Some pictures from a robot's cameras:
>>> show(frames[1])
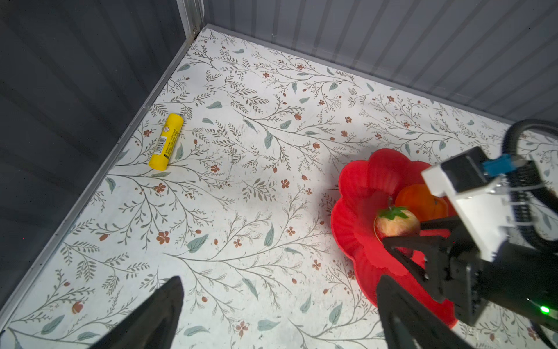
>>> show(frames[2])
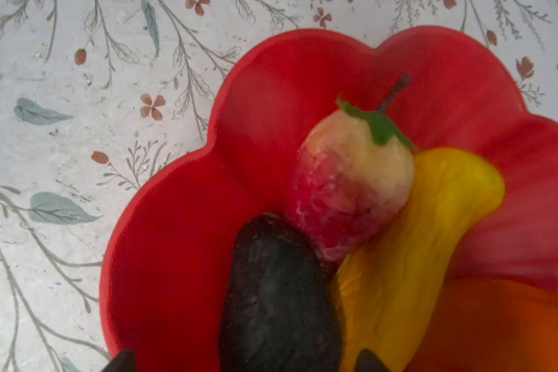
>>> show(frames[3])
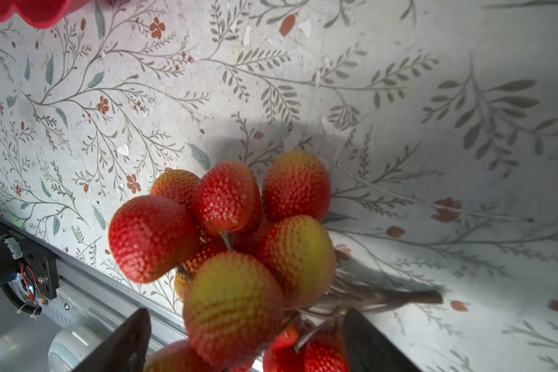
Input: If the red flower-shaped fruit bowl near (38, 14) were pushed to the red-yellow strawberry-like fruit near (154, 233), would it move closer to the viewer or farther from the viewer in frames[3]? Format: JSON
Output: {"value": "closer"}
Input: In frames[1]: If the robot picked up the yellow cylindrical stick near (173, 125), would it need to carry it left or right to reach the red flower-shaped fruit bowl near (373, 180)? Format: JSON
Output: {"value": "right"}
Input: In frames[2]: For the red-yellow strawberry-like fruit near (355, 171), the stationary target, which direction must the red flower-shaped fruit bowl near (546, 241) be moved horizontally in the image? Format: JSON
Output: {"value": "left"}
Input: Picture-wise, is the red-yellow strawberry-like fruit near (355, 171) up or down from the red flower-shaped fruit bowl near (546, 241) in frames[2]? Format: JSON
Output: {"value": "up"}
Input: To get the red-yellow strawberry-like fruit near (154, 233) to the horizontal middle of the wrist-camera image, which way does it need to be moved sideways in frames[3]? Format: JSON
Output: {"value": "right"}
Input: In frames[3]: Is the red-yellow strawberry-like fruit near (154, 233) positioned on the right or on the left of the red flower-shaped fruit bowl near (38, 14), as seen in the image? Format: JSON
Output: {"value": "right"}
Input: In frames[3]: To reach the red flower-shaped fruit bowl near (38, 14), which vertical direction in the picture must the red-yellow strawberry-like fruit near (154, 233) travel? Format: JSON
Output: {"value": "up"}
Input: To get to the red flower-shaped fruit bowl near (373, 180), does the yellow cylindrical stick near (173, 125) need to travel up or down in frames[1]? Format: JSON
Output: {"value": "down"}
